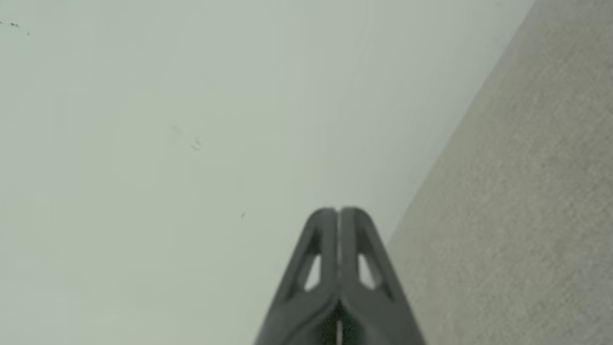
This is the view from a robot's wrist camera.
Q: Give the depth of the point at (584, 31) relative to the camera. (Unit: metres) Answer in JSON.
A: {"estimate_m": 0.288}
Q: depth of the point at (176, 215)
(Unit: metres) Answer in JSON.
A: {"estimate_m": 0.789}
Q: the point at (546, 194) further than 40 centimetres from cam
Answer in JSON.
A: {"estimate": false}
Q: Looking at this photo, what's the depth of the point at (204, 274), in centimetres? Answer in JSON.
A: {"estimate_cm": 86.1}
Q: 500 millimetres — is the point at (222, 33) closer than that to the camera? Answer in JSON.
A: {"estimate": false}
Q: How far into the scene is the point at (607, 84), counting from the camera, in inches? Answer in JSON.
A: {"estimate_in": 9.8}
